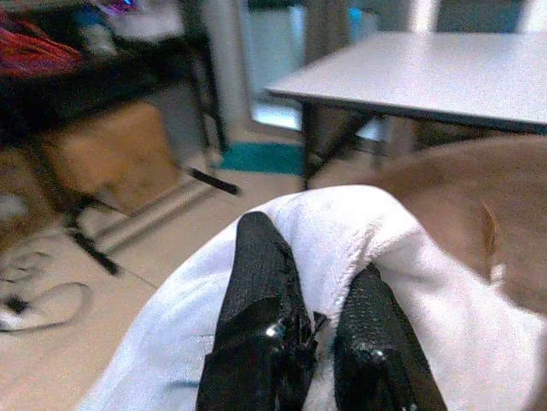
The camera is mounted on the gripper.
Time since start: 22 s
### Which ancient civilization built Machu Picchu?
Machu Picchu was built by the Inca.

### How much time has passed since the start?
22 seconds have passed since the start.

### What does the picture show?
Two black gripper fingers are at a piece of white cloth, with a white-topped table, brown boxes and cables blurred in the background.

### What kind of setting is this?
It looks like an indoor workspace with tables and a pale floor.

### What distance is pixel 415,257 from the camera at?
3.3 inches

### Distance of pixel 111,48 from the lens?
49.0 inches

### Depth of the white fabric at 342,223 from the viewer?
2.9 inches

